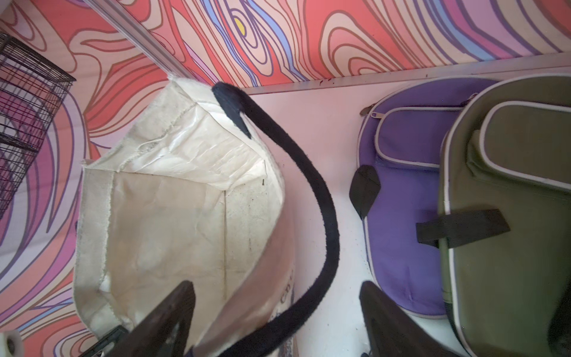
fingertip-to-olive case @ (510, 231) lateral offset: right by 9 in
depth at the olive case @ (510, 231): 8 in
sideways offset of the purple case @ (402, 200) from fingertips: right by 6 in
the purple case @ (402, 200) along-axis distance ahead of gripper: 6 in
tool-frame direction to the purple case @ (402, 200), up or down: down
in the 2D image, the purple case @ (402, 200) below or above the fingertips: above
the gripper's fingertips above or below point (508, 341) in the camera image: above
